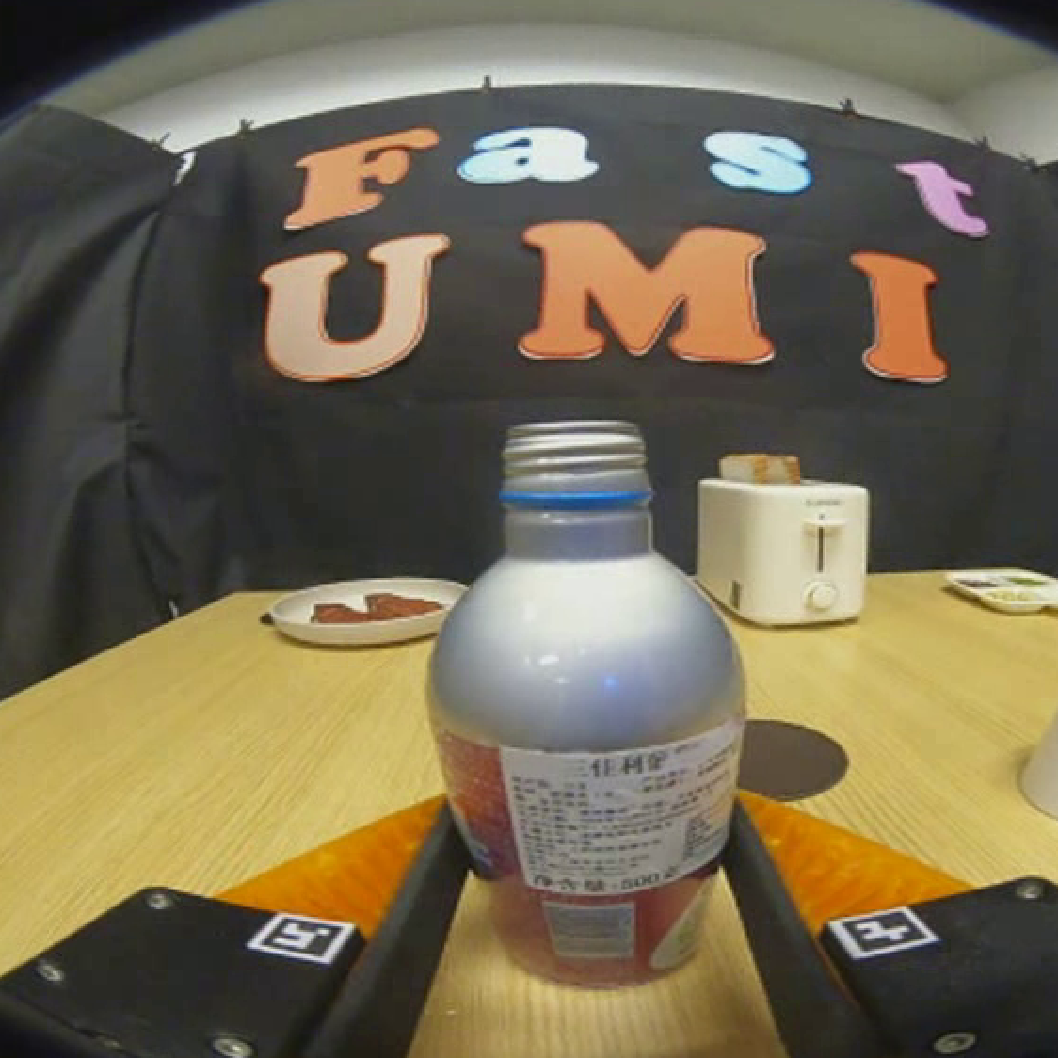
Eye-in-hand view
If a hand at the photo's centre retreats from the toaster, does it go right or left? left
If you scatter-plot the objects' pixel coordinates on matplotlib's default y-up axes without inverting them, which of the bottle at (588, 714) or the toaster is plotted lower? the toaster
Suppose the toaster gets carried past the bottle at (588, 714) to its far side. Would it go right or left across the image? left
Which of the bottle at (588, 714) or the toaster leaves more empty space between itself and the top of the image? the bottle
Would a stick that only spans the distance from the camera to the bottle at (588, 714) be long enough to touch the toaster from the camera? no
